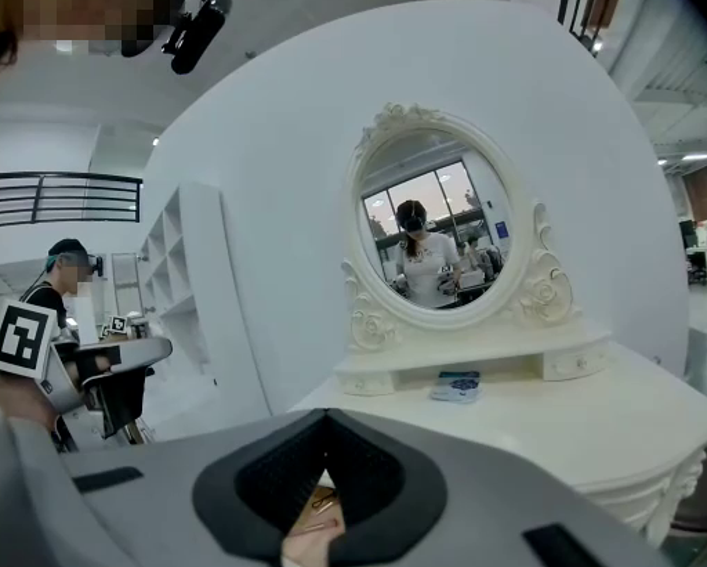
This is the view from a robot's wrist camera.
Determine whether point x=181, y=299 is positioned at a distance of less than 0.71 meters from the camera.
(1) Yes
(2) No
2
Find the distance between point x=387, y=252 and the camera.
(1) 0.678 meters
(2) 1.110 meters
1
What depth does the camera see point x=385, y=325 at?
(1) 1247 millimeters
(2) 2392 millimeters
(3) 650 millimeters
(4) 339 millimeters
3
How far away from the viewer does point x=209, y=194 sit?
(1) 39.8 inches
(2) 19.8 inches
1
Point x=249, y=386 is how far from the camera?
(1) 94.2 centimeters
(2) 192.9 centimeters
1
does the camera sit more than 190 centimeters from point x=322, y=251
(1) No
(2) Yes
1
